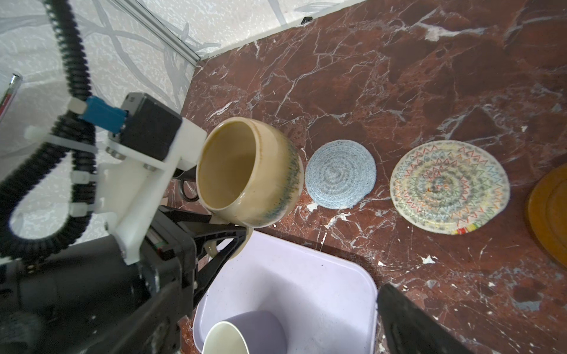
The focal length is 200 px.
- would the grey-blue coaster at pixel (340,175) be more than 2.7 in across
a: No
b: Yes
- b
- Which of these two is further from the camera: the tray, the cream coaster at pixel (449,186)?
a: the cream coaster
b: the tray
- b
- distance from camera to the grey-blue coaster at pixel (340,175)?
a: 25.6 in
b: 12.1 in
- b
